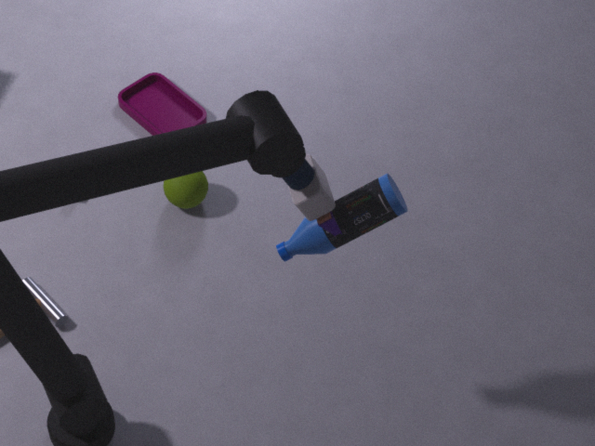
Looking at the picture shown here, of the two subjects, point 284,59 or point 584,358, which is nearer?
point 584,358

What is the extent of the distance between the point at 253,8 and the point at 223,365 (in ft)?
2.99

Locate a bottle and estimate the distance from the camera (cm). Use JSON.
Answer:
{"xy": [349, 218], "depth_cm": 201.4}

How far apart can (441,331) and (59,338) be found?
27.95 inches

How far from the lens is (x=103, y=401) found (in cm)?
204.6

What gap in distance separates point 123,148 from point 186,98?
0.90 m

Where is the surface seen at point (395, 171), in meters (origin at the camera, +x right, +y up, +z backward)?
(0.191, 0.100, -2.538)

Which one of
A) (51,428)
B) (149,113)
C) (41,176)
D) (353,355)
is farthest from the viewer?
(149,113)

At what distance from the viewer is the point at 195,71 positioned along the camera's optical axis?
2697 millimetres

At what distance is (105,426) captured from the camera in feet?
6.99

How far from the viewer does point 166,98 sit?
8.670ft

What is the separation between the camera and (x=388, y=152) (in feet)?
8.42

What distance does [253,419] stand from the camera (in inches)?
85.99

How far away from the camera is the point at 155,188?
2.50 metres

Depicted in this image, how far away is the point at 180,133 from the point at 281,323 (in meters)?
0.61

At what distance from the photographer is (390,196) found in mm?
1998

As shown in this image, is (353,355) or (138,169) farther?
(353,355)

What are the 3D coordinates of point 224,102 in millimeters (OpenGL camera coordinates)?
(-148, 244, -2642)
